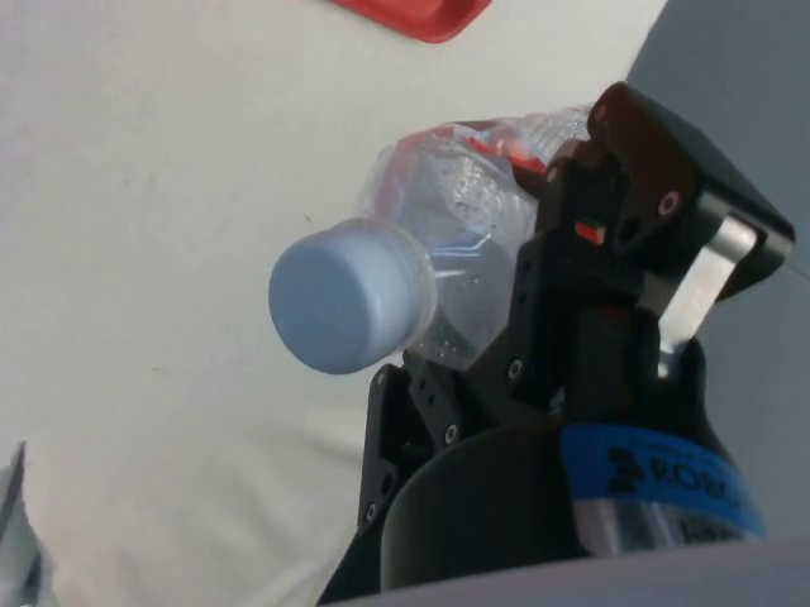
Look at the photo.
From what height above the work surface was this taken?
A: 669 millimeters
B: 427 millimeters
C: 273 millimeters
B
